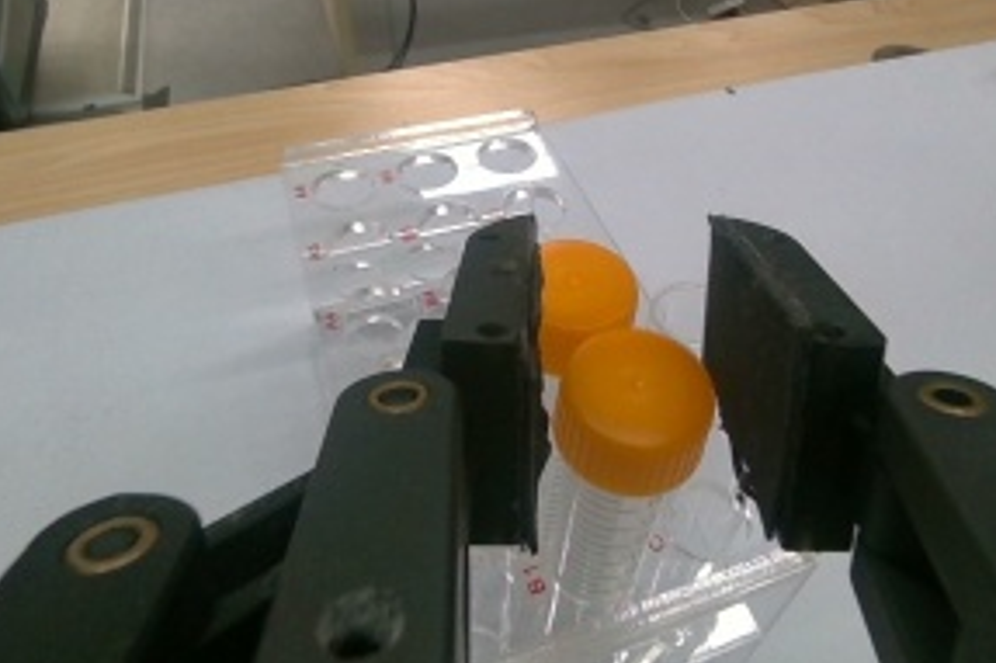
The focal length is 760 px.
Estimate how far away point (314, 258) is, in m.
0.191
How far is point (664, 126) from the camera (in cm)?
36.0
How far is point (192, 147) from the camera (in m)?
0.366
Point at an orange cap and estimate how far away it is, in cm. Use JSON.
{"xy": [633, 418], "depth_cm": 8.7}
